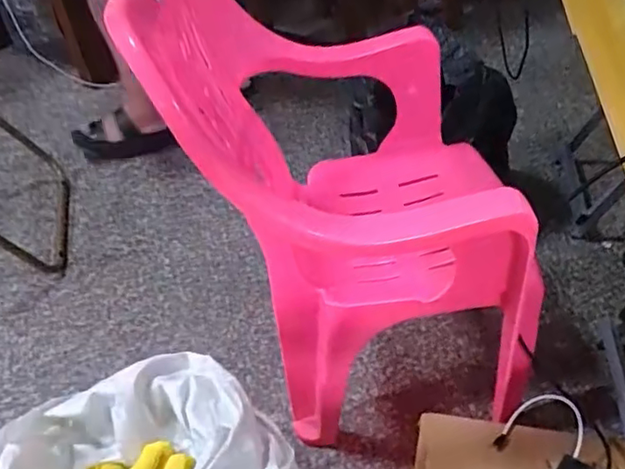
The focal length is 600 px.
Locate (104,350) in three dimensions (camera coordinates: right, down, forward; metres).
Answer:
(-0.397, 0.224, 1.191)

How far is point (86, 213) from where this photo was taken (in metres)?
1.555

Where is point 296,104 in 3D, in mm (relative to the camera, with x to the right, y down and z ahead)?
(-41, -353, 1669)

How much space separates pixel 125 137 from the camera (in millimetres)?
1681

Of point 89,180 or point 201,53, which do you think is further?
point 89,180

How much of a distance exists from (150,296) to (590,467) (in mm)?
914

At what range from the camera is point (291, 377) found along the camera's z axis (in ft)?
3.165

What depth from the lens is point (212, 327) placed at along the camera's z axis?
121.3 centimetres

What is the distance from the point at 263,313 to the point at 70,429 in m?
0.504

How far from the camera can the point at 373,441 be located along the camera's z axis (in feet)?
3.203

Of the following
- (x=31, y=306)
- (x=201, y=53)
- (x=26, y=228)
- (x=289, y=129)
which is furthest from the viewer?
(x=289, y=129)

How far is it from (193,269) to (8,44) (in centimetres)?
154.8

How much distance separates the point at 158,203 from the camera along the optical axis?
5.070 ft

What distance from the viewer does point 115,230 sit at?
57.52 inches

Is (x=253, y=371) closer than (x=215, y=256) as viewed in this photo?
Yes

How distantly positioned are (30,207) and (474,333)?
1153 millimetres

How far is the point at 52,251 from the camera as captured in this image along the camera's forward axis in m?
1.464

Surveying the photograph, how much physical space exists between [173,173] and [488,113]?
2.676ft

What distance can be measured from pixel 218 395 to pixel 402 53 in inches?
24.50

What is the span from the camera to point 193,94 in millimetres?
777

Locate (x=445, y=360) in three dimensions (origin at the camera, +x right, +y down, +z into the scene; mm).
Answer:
(245, 232, 1080)

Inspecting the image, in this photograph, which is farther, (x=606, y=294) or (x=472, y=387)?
(x=606, y=294)

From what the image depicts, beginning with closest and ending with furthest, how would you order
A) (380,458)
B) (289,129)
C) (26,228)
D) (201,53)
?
(201,53) → (380,458) → (26,228) → (289,129)
